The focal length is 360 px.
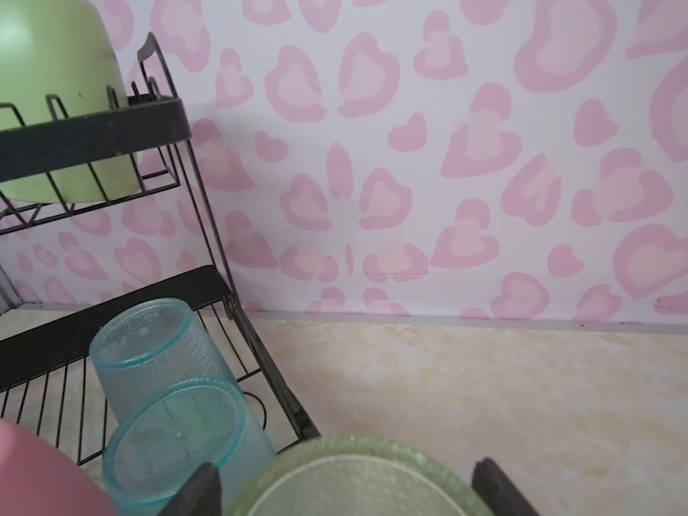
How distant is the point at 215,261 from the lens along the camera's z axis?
0.469 meters

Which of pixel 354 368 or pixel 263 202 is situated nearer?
pixel 354 368

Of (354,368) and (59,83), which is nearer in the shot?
(59,83)

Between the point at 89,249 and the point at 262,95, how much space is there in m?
0.348

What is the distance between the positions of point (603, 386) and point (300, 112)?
1.189 feet

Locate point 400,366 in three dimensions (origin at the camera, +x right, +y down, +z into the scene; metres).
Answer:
(0.056, 0.102, 0.346)

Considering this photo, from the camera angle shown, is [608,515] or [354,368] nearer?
[608,515]

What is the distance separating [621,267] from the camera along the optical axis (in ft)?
1.174

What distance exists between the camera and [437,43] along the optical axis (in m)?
0.315

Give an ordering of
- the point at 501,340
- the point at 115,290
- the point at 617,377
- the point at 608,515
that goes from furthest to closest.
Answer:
1. the point at 115,290
2. the point at 501,340
3. the point at 617,377
4. the point at 608,515

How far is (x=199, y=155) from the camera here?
40.9 cm

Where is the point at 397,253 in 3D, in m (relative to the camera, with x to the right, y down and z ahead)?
(0.061, -0.003, 0.407)

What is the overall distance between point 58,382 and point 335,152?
1.228ft

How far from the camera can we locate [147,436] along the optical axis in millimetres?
145

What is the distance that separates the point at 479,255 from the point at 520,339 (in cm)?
9.1

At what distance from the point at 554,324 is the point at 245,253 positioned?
0.367 meters

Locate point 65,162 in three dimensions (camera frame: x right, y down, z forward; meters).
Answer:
(-0.125, -0.040, 0.162)

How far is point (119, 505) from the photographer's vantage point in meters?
0.126

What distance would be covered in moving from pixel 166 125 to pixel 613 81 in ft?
1.101

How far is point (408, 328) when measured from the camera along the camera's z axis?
392 mm

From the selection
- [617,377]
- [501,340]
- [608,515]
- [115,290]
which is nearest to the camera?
[608,515]

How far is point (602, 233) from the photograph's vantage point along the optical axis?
0.349 m

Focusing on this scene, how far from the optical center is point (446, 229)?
15.07 inches
